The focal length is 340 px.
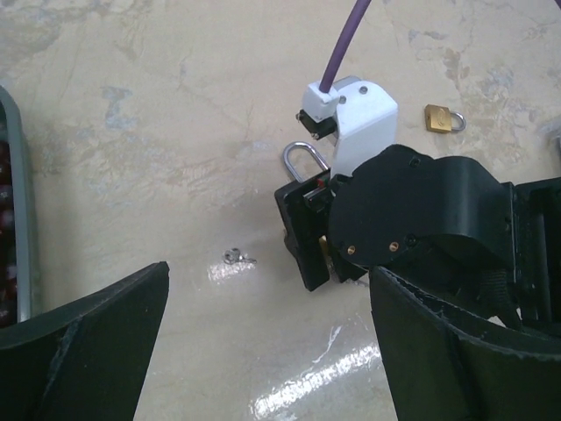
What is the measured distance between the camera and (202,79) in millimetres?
413

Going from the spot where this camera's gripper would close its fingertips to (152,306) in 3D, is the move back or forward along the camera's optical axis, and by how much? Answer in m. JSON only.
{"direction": "back", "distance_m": 0.020}

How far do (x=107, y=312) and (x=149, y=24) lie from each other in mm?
436

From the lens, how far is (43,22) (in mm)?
393

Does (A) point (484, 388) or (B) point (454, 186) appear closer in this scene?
(A) point (484, 388)

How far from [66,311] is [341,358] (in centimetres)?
30.8

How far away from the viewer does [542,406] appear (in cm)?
5.4

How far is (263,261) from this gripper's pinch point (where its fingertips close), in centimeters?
21.6

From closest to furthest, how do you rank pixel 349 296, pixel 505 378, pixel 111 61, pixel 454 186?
pixel 505 378 → pixel 454 186 → pixel 349 296 → pixel 111 61

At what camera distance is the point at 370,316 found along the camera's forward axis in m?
0.37

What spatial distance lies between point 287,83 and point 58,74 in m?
0.26

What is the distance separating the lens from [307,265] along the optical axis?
286 mm

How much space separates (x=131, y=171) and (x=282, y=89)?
208 millimetres

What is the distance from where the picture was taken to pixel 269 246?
367 mm

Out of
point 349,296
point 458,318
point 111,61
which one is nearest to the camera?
point 458,318

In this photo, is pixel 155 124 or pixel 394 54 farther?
pixel 394 54

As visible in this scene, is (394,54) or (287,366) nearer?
(287,366)

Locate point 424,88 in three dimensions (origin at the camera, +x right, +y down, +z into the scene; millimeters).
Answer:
(196, -177, 480)

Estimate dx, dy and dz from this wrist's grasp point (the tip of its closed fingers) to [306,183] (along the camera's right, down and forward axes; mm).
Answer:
(23, -47, 110)

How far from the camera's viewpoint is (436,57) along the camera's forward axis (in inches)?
19.80

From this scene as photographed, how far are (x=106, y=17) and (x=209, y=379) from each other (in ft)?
1.41

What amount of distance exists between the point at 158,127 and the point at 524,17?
626mm

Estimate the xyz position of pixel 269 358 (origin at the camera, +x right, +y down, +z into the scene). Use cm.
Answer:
(-1.6, 14.2, 33.4)

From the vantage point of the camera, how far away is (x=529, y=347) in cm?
6.3

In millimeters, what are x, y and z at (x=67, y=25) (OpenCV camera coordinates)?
(-258, -221, 398)

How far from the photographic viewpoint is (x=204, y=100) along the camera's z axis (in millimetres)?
404

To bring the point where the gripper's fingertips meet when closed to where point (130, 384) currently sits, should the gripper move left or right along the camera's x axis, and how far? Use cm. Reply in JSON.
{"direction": "left", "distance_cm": 4.2}
